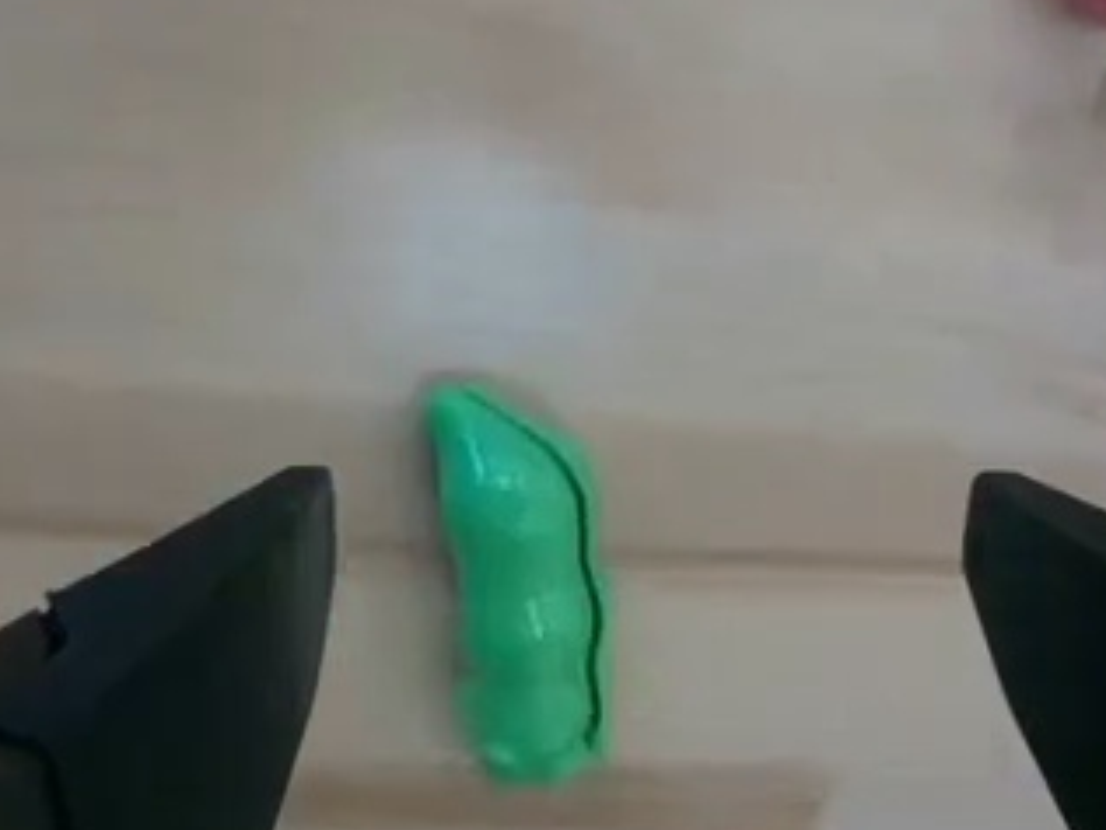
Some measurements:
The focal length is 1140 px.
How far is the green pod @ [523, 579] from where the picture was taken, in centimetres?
22.9 centimetres
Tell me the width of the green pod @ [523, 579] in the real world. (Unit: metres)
0.033 metres
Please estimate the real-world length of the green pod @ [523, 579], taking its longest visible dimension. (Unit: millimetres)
87 millimetres
